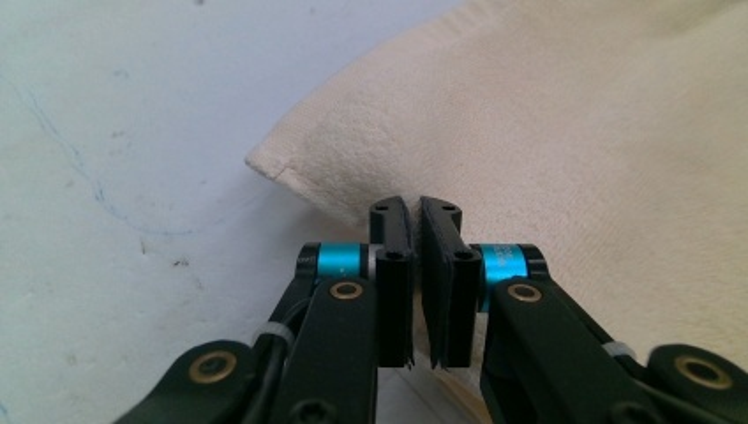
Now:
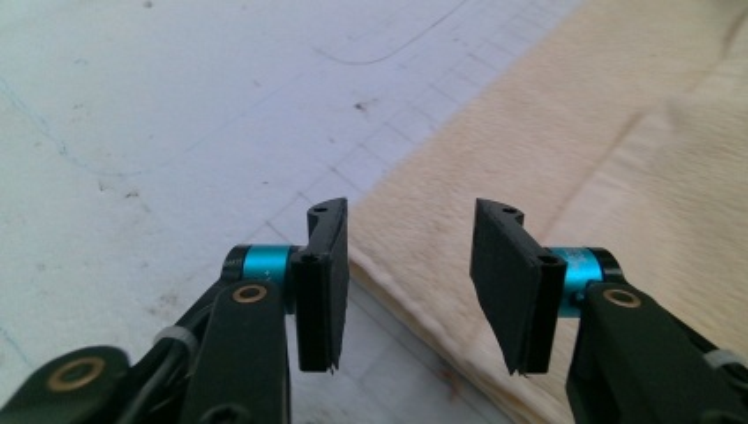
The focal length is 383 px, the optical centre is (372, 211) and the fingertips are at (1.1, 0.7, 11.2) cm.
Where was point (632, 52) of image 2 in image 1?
out of view
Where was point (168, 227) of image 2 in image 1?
[225, 312]
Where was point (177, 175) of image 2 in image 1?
[235, 239]
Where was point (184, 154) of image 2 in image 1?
[243, 209]
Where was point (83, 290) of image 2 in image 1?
[122, 397]
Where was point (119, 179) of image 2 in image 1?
[165, 239]
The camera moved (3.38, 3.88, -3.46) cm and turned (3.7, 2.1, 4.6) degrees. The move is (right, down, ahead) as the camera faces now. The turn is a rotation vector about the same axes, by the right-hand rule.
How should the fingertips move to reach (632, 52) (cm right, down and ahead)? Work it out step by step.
Same point in image 1: out of view, so can't triangulate
Depth by eye ≈ 23.6 cm
Right of the camera ≈ 16.2 cm
Down from the camera ≈ -9.9 cm
From the fingertips = (right, down, depth) - fingertips = (16.2, -9.9, 23.6) - (1.1, 0.7, 11.2) = (15.1, -10.6, 12.4) cm
Would closing now pinch that exact spot? no
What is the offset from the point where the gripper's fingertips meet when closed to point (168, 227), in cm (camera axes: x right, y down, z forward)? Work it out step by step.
Same point in image 1: (225, 312)
Lens distortion: small
With the camera's turn undone = (225, 312) rotated by (-3.7, -2.1, -4.6) degrees = (215, 353)
Parallax in y = 353 - 227 = 126 px
Pixels from centre = 353 - 211 = 142 px
Depth = (focal length × move down - pixels from centre × move ahead) / parallax = (383 × 3.88 - 142 × (-3.46)) / 126 = (1486.04 - (-491.32)) / 126 = 1977.36 / 126 = 15.7 cm
Right of the camera = (x - centre x) × depth / focal length = (168 - 372) × 15.7 / 383 = -8.4 cm
Down from the camera = (y - centre y) × depth / focal length = (227 - 211) × 15.7 / 383 = 0.7 cm
From the fingertips = (right, down, depth) - fingertips = (-8.4, 0.7, 15.7) - (1.1, 0.7, 11.2) = (-9.5, 0.0, 4.5) cm
Would closing now pinch that exact spot? no
